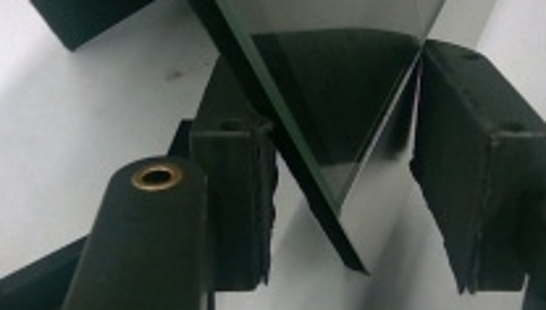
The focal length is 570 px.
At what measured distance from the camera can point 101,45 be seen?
0.483 feet

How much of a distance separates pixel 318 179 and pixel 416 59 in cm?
3.4

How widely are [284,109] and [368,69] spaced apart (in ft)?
0.067

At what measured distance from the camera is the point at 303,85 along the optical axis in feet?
0.239

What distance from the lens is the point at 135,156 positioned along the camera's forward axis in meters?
0.132

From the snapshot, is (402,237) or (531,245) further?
(402,237)

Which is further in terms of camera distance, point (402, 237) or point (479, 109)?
point (402, 237)

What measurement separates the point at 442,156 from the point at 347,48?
0.023 m

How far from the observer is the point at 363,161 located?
0.090 meters

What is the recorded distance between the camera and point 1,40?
0.151 metres

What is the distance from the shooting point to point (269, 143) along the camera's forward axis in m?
0.077

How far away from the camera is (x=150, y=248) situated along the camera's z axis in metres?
0.063

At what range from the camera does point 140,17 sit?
15.0 centimetres

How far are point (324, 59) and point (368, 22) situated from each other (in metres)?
0.013

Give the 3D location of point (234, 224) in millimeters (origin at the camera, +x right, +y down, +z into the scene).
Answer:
(-5, 9, 77)

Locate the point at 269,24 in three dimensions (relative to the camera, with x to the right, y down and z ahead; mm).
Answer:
(0, -15, 65)

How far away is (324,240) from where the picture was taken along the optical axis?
4.64 inches

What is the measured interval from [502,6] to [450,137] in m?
0.071

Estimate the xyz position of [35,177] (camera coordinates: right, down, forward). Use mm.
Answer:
(-53, 5, 133)

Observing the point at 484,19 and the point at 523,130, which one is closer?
the point at 523,130

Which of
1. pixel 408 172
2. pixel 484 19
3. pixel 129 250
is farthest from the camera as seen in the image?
pixel 484 19

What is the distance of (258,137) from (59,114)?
8.2 centimetres

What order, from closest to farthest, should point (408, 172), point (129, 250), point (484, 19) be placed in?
point (129, 250) < point (408, 172) < point (484, 19)
